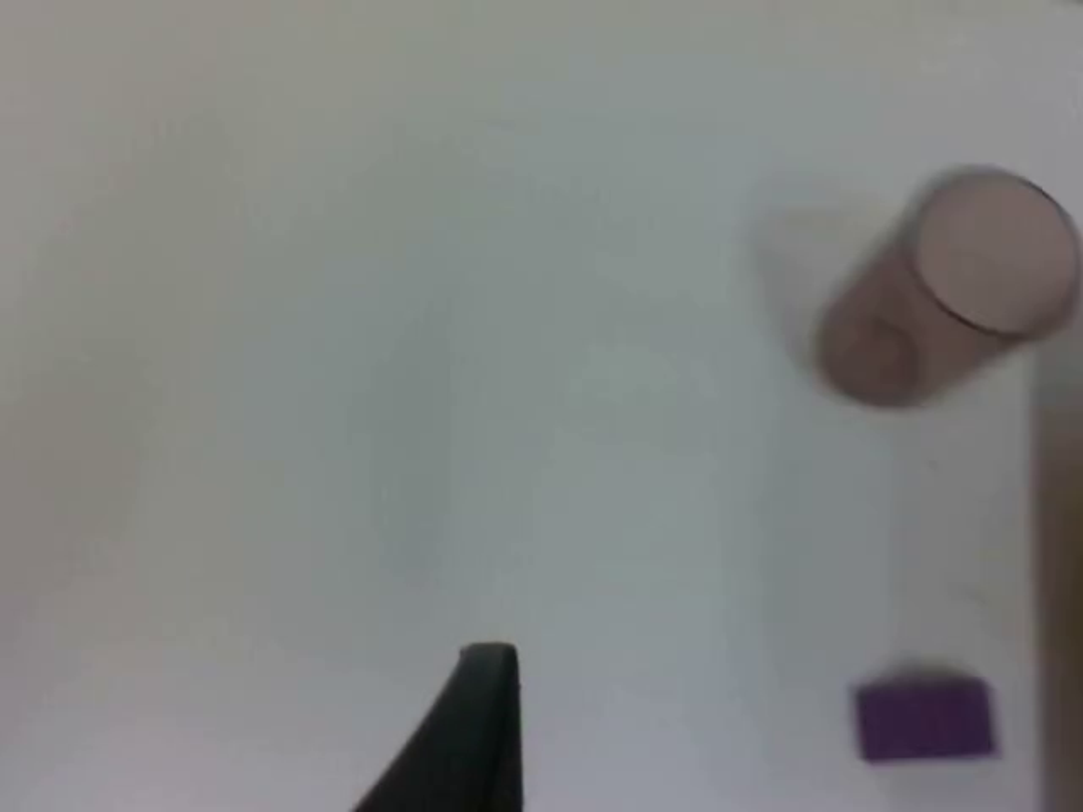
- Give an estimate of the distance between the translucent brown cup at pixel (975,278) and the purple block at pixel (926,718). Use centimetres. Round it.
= 17
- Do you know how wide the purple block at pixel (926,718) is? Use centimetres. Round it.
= 3
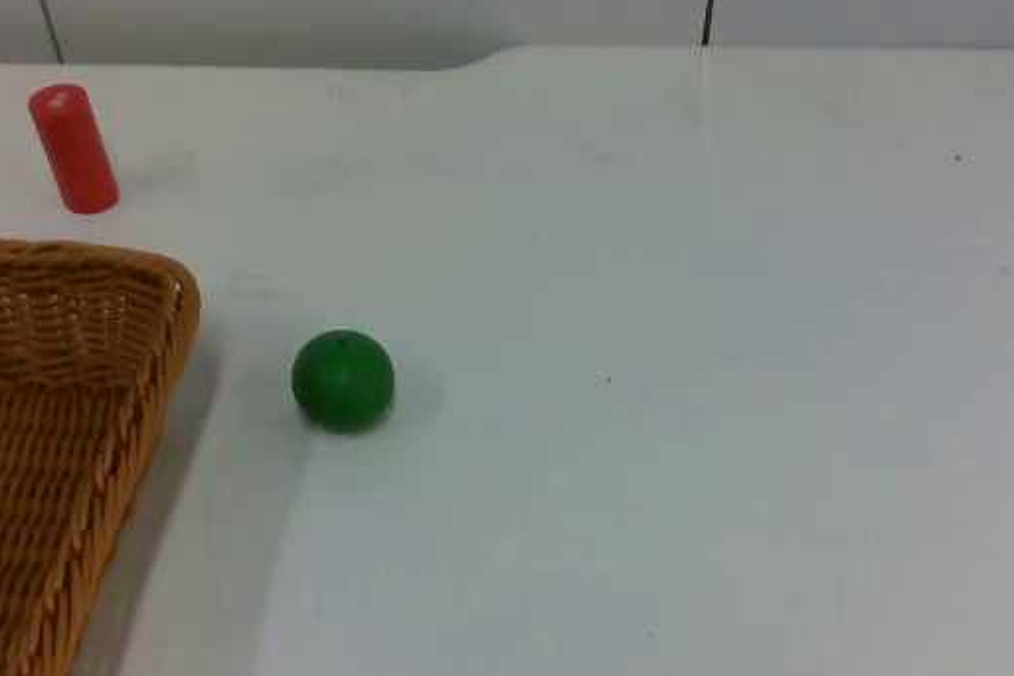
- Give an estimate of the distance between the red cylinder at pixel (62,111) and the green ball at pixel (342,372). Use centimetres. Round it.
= 21
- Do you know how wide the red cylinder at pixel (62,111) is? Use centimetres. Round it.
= 3
